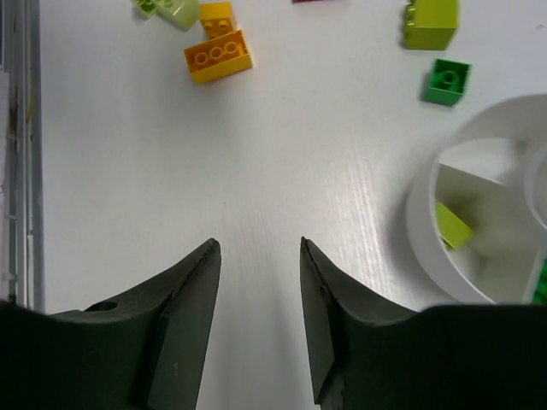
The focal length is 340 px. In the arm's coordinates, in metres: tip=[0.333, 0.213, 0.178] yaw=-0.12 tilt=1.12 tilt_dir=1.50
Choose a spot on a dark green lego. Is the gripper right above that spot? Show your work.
Dark green lego: at (445, 89)
Going straight down, the gripper lands at: (285, 268)
Error right in the image ≈ 0.151 m
Error up in the image ≈ 0.162 m
Image right, in the arm's axes = (cos(yaw), sin(yaw)) = (cos(-0.12), sin(-0.12)) = (0.993, -0.120)
Image up, in the arm's axes = (-sin(yaw), cos(yaw)) = (0.120, 0.993)
Move = error right · image right + error up · image up = 0.151 · (0.993, -0.120) + 0.162 · (0.120, 0.993) = (0.169, 0.143) m
Target = tip + move = (0.333, 0.213) + (0.169, 0.143) = (0.502, 0.356) m
Length of the move = √(0.169² + 0.143²) = 0.221 m
Lined up (within 0.02 m)? 0.221 ≥ 0.02, so no
